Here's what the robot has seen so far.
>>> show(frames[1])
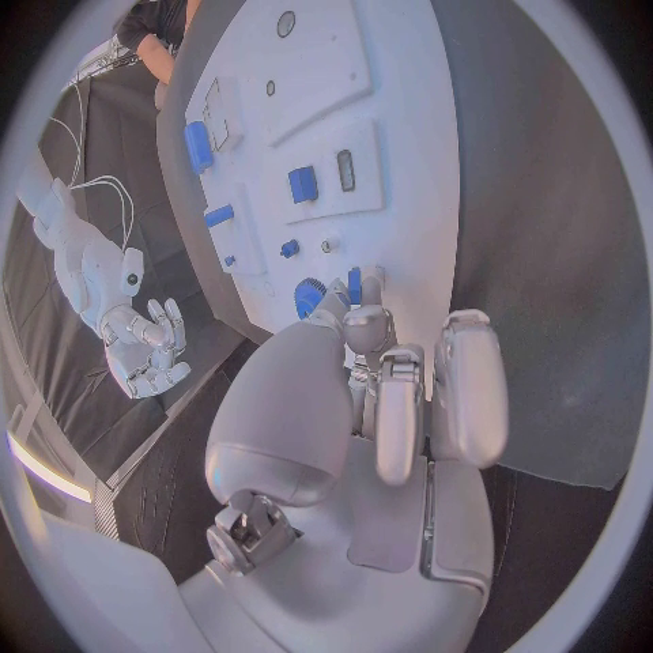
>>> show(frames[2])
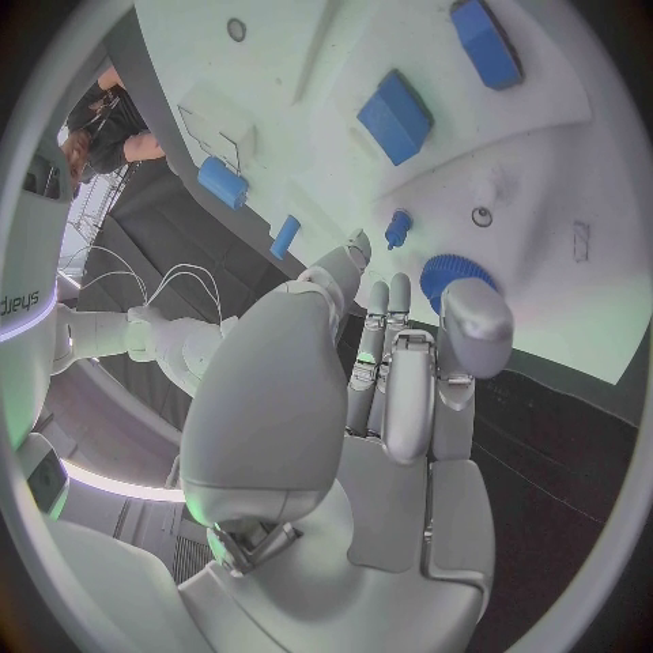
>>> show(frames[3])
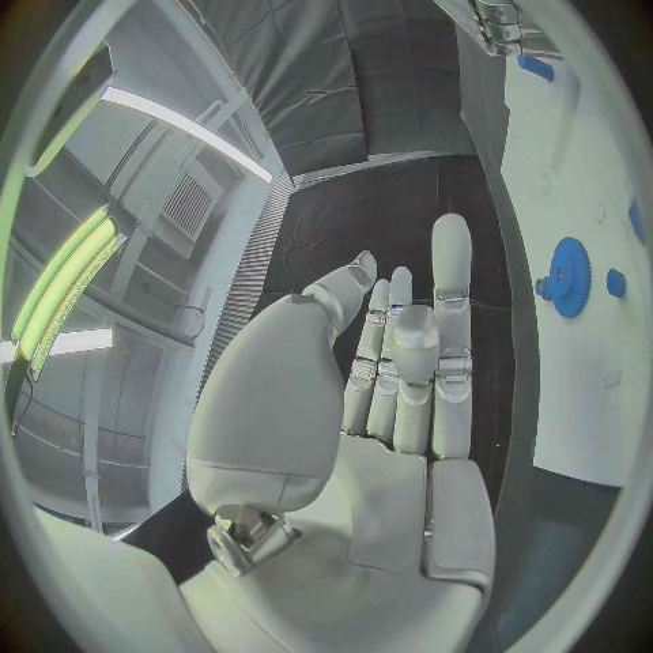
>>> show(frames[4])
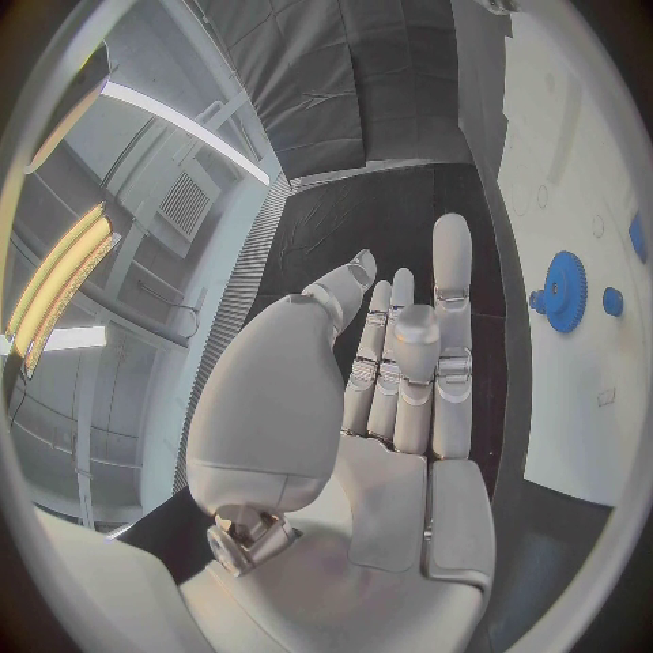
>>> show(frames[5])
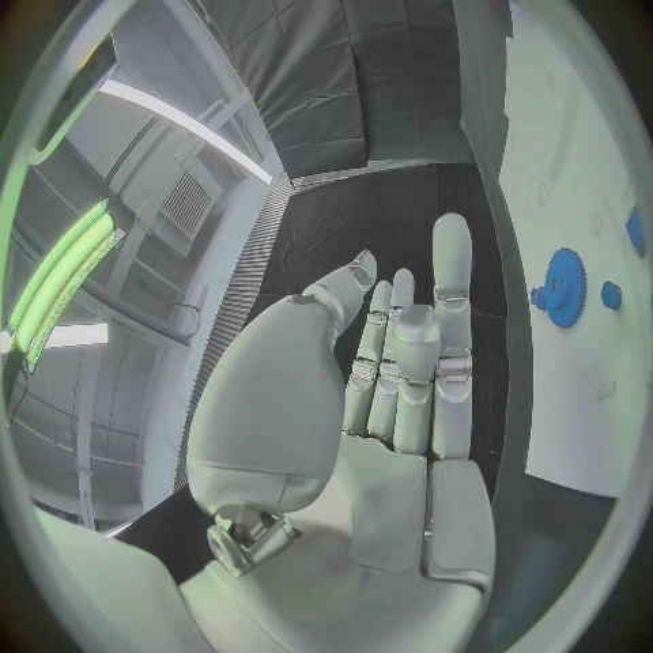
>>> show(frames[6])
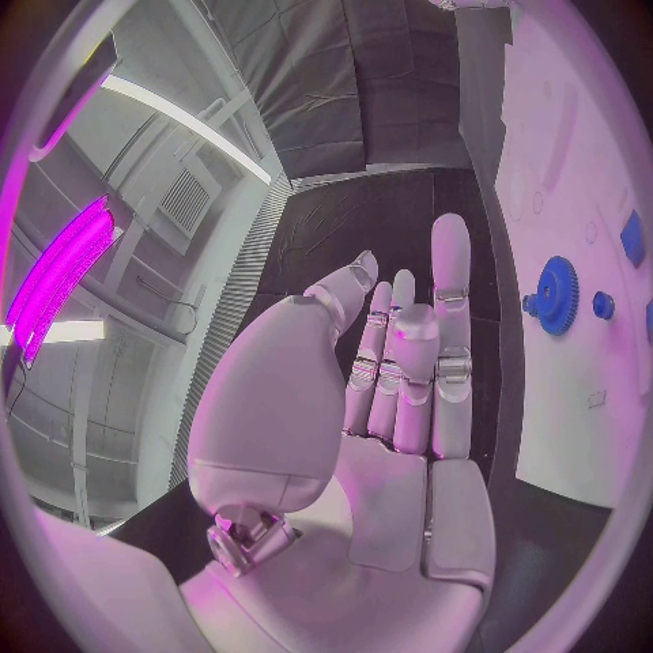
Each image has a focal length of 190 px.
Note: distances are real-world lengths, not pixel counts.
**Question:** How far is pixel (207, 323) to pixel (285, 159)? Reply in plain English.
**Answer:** The distance from pixel (207, 323) to pixel (285, 159) is 121.2 cm.

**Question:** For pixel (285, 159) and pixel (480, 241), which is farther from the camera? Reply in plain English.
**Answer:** In terms of distance to the camera, between pixel (285, 159) and pixel (480, 241) the larger belongs to pixel (285, 159).

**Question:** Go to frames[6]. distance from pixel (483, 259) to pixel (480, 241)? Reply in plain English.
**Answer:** As the crow flies, pixel (483, 259) to pixel (480, 241) is 9.6 cm.

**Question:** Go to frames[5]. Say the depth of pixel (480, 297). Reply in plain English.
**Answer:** Seen from the camera, pixel (480, 297) lies at a depth of 63.7 cm.

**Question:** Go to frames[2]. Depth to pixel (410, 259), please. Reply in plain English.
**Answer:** The depth of pixel (410, 259) is 14.7 cm.

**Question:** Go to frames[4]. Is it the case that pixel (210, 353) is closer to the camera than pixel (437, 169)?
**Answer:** No.

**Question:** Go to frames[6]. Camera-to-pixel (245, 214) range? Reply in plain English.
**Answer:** Pixel (245, 214) is at a depth of 150.4 cm.

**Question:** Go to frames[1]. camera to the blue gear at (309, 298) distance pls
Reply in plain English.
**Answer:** Relative to the camera, the blue gear at (309, 298) sits at a depth of 20.7 cm.

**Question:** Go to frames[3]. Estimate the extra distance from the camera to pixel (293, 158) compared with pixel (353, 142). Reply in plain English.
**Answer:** Taking pixel (353, 142) as the reference, pixel (293, 158) is farther away by 16.8 cm.

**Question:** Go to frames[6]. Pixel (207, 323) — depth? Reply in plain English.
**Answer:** Measured from the camera, pixel (207, 323) is 127.5 cm away.

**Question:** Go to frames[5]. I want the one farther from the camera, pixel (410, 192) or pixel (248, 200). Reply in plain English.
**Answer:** For pixel (410, 192) versus pixel (248, 200), the deeper object is pixel (248, 200).

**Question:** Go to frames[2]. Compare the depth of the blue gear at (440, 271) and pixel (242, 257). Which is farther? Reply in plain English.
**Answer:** Seen from the camera, of the blue gear at (440, 271) and pixel (242, 257) the further one is pixel (242, 257).

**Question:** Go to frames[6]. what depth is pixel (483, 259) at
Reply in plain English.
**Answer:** The distance between the lens and pixel (483, 259) is 69.1 cm.

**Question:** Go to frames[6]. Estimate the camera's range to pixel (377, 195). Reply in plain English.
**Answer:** Looking through the camera, pixel (377, 195) is about 101.8 cm away.

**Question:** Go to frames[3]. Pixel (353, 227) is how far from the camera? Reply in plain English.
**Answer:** The photo places pixel (353, 227) at a depth of 96.2 cm.

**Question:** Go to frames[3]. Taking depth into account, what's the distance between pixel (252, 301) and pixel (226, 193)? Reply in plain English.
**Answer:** Pixel (226, 193) lies at a distance from pixel (252, 301) of about 137.9 cm.

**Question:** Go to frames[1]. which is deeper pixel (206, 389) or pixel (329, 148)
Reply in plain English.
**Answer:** For pixel (206, 389) versus pixel (329, 148), the deeper object is pixel (206, 389).

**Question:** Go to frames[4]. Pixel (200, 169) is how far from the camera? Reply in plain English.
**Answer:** Measured from the camera, pixel (200, 169) is 138.4 cm away.

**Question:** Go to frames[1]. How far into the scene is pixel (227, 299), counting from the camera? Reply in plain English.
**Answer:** Looking through the camera, pixel (227, 299) is about 47.3 cm away.

